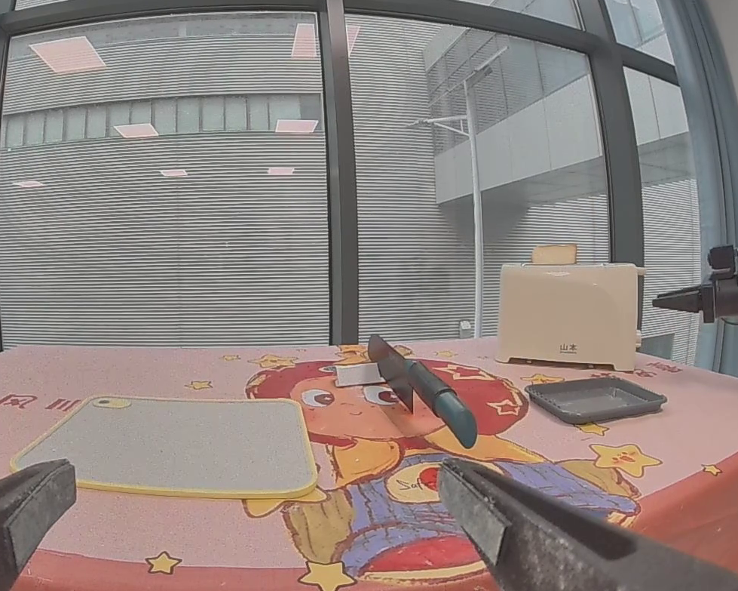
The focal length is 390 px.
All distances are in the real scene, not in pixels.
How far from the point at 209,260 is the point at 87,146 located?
69.9 cm

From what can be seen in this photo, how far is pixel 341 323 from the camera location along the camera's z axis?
1.408 metres

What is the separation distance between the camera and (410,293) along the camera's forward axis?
5.200 feet

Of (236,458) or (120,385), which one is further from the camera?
(120,385)

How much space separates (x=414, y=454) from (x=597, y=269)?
0.449 meters

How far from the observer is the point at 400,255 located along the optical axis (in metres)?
1.560

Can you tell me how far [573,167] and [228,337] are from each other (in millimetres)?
1712

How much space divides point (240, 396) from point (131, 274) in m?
1.136

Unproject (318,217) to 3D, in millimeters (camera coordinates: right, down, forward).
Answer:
(-186, -299, 1491)

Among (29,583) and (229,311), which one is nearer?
(29,583)

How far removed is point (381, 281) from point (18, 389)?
1.282 m

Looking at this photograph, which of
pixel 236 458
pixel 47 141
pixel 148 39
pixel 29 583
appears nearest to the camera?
pixel 29 583

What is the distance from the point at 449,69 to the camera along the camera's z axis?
1597 mm

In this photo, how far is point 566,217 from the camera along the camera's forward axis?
1797mm

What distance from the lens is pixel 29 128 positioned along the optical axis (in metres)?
1.117

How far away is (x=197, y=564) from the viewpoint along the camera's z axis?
184 mm

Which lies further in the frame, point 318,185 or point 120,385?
point 318,185

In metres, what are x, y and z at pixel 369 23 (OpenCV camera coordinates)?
(0.066, -1.141, 1.487)

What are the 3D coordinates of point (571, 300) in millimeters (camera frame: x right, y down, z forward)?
(324, 10, 626)

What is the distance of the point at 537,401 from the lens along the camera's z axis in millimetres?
478

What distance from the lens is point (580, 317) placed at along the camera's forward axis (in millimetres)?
622

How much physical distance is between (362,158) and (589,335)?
1.106 meters

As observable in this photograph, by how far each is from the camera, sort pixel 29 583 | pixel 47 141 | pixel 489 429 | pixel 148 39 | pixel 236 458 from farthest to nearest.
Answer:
pixel 148 39, pixel 47 141, pixel 489 429, pixel 236 458, pixel 29 583
